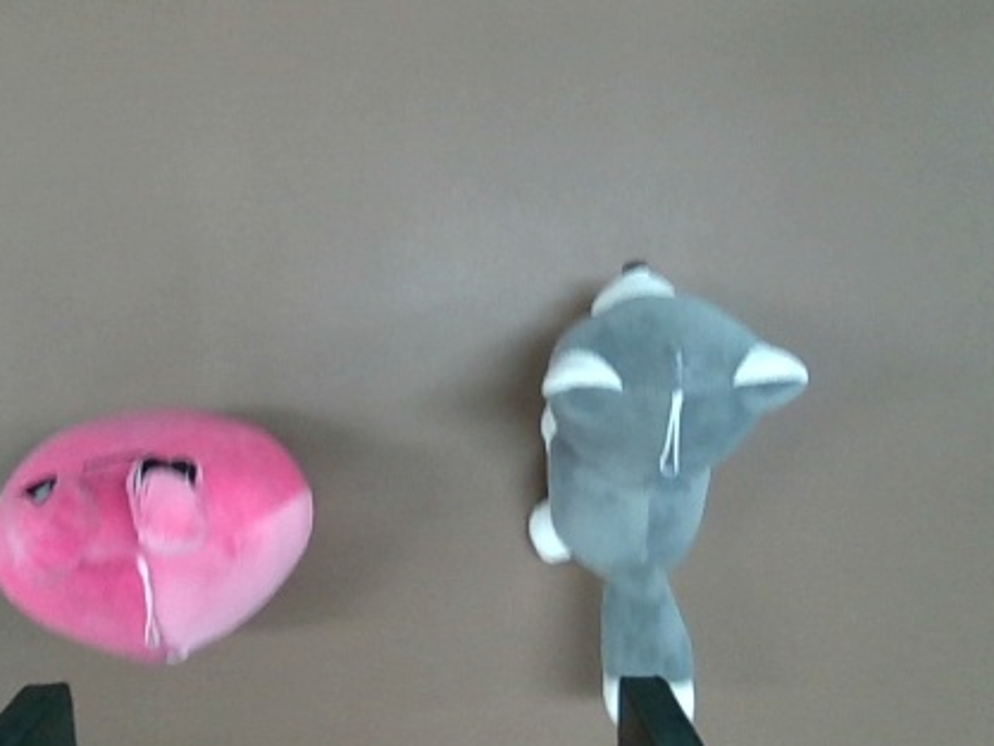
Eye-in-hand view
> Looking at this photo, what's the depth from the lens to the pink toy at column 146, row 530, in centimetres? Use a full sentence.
The z-distance from the camera to the pink toy at column 146, row 530 is 45.3 cm.
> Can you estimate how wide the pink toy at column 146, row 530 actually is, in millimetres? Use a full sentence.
From the image, the width of the pink toy at column 146, row 530 is estimated at 168 mm.
